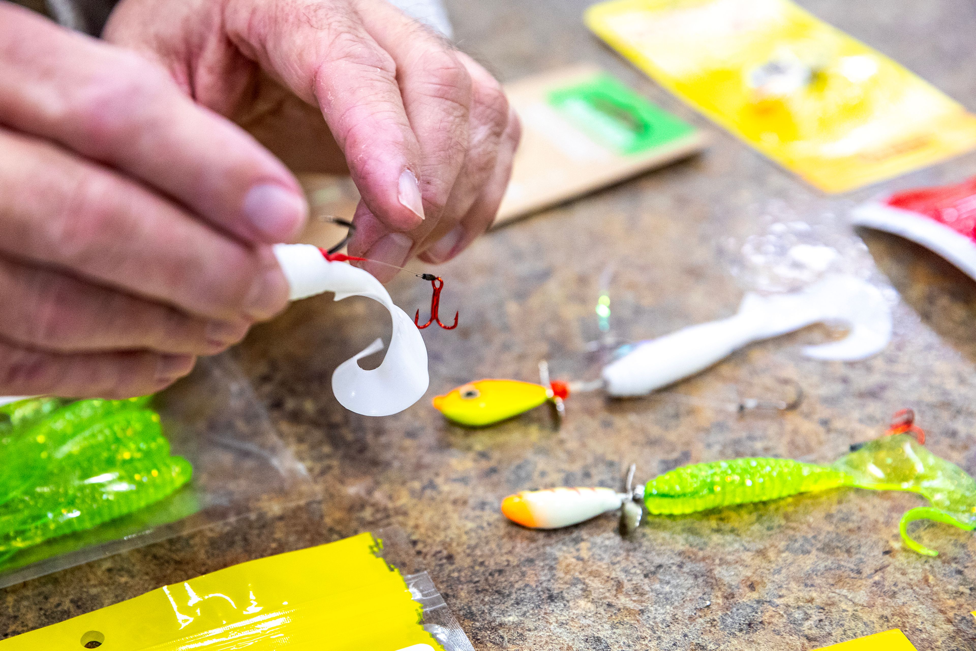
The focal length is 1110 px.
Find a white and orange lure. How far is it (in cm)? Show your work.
Pixel: (572, 505)
Endpoints: (502, 511), (642, 496)
Size in the image = √((642 − 502)² + (511 − 496)²) = 141 px
Real size ≈ 3.0 cm
Distance from the camera = focal length × real size / size in the image = 1110 × 3.0 / 141 = 23.6 cm
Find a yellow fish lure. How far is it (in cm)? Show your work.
Pixel: (497, 400)
Endpoints: (434, 408), (568, 390)
Size in the image = √((568 − 434)² + (408 − 390)²) = 135 px
Real size ≈ 3.1 cm
Distance from the camera = focal length × real size / size in the image = 1110 × 3.1 / 135 = 25.5 cm
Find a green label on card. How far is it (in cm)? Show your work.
Pixel: (617, 115)
Endpoints: (549, 93), (686, 135)
Size in the image = √((686 − 549)² + (135 − 93)²) = 143 px
Real size ≈ 4.7 cm
Distance from the camera = focal length × real size / size in the image = 1110 × 4.7 / 143 = 36.5 cm
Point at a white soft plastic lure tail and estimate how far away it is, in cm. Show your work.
Pixel: (758, 327)
Endpoints: (602, 374), (887, 302)
Size in the image = √((887 − 602)² + (374 − 302)²) = 294 px
Real size ≈ 7.4 cm
Distance from the camera = focal length × real size / size in the image = 1110 × 7.4 / 294 = 27.9 cm
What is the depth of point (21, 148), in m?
0.163
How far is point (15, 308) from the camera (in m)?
0.174
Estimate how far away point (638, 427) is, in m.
0.263
